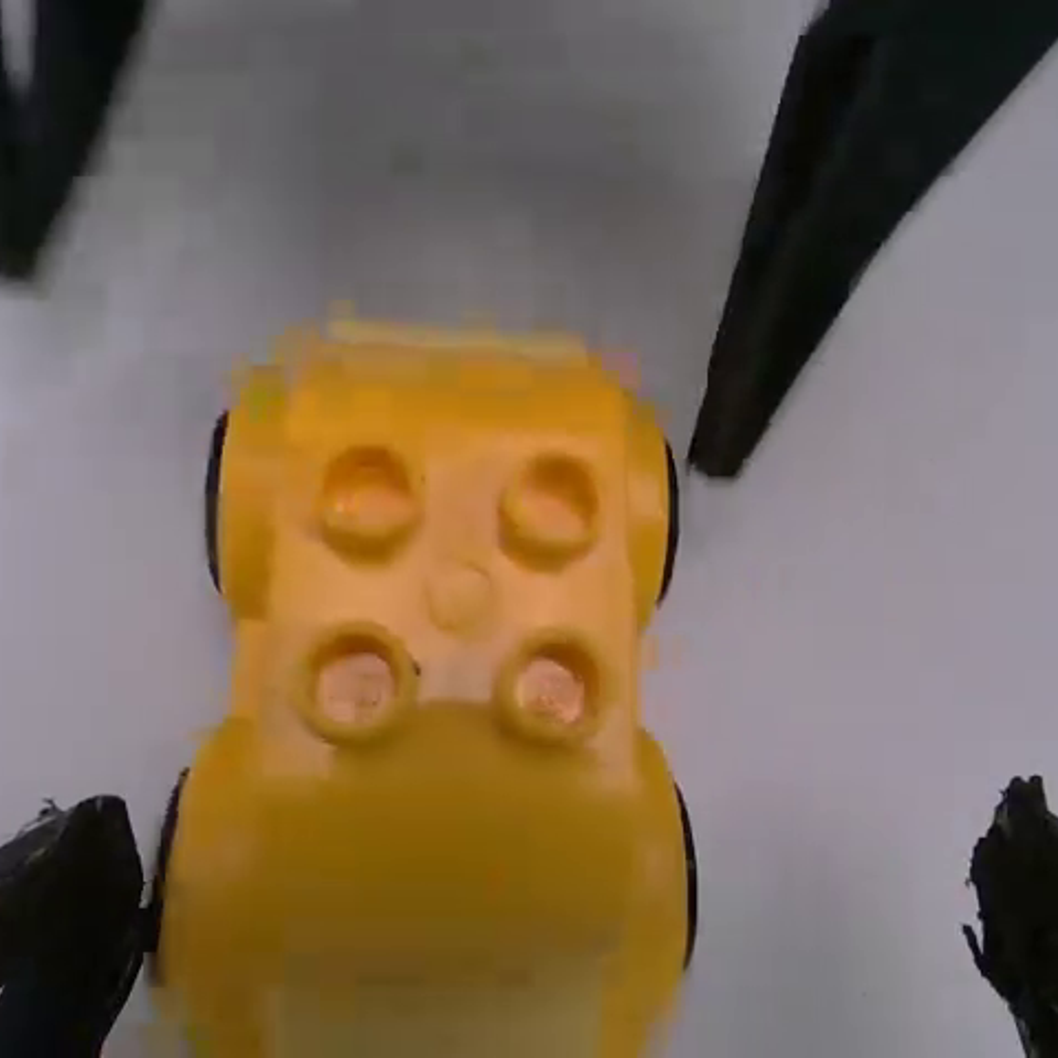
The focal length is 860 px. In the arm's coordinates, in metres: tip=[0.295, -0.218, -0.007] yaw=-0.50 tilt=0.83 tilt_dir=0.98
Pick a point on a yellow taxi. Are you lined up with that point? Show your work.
Yellow taxi: pixel (452, 662)
Where the gripper would land if lowered vertically: (554, 849)
Gap right in the image ≈ -0.011 m
Gap up in the image ≈ 0.017 m
Image right, in the arm's axes = (cos(yaw), sin(yaw)) = (cos(-0.50), sin(-0.50)) = (0.878, -0.479)
Image up, in the arm's axes = (-sin(yaw), cos(yaw)) = (0.479, 0.878)
Move = gap right × image right + gap up × image up = -0.011 × (0.878, -0.479) + 0.017 × (0.479, 0.878) = (-0.002, 0.020) m
Target = tip + move = (0.295, -0.218) + (-0.002, 0.020) = (0.293, -0.198) m
Length of the move = √((-0.002)² + 0.020²) = 0.02010 m
Lined up (within 0.02 m)? 0.02010 ≥ 0.02, so no
